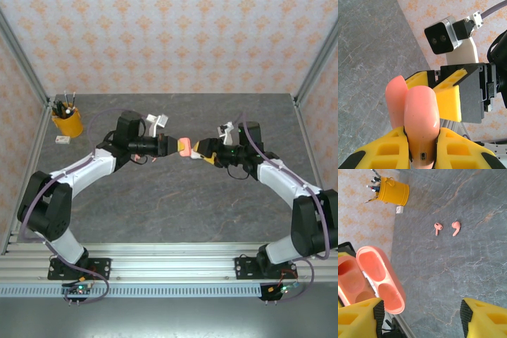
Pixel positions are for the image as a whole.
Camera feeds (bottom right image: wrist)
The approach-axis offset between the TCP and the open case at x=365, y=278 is 25 mm.
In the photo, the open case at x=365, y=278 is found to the left of the gripper.
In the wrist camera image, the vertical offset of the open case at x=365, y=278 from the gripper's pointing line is 3 mm up.
